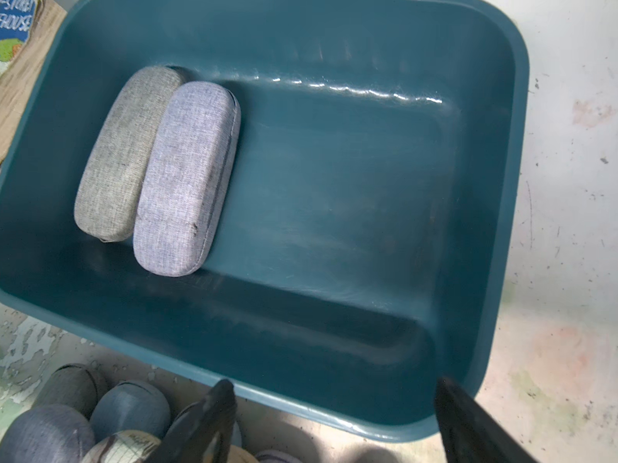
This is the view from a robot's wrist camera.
Of two statements, 'the grey case at (189, 168) is left of the centre' and 'the grey case at (189, 168) is right of the centre', which is true, the second or the first?
The first
If I flick the grey case at (189, 168) sideways toward whichever left-or-right border of the image is closest, does it go right or left?
Left
